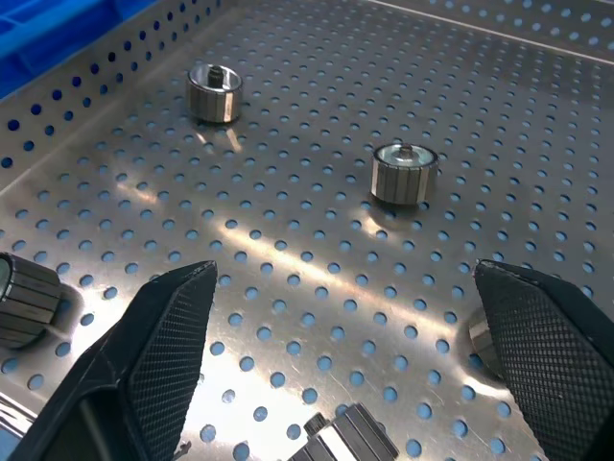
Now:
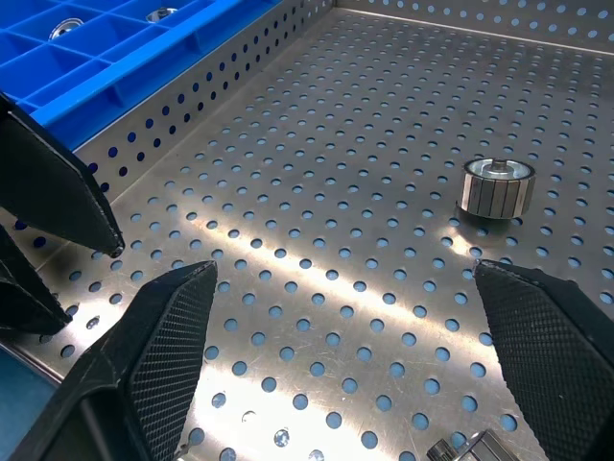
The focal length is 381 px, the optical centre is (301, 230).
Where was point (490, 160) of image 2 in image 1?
[398, 147]
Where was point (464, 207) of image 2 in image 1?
[374, 192]
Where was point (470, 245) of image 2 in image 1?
[377, 228]
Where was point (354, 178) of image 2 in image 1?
[274, 159]
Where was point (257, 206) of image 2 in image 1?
[173, 185]
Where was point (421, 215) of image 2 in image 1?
[335, 198]
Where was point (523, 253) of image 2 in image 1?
[426, 236]
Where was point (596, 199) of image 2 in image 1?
[498, 185]
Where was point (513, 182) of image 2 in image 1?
[414, 170]
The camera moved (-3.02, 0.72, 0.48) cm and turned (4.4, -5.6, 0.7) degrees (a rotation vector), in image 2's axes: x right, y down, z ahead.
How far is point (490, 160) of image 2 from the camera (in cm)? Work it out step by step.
In image 1: (398, 147)
Lens distortion: small
Without the rotation = (398, 147) rotated by (-4.4, 5.6, -0.7) degrees = (436, 174)
Shift in x = 436 - 490 = -54 px
Pixels from centre = 436 - 301 = 135 px
Depth = (focal length * move right - pixels from centre * move ahead) / shift = (381 * (-3.02) - 135 * 0.48) / (-54) = (-1150.62 - 64.8) / (-54) = -1215.42 / (-54) = 22.5 cm
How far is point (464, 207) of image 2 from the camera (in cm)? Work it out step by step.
In image 1: (374, 192)
Lens distortion: small
Without the rotation = (374, 192) rotated by (-4.4, 5.6, -0.7) degrees = (413, 220)
Shift in x = 413 - 464 = -51 px
Pixels from centre = 413 - 301 = 112 px
Depth = (focal length * move right - pixels from centre * move ahead) / shift = (381 * (-3.02) - 112 * 0.48) / (-51) = (-1150.62 - 53.76) / (-51) = -1204.38 / (-51) = 23.6 cm
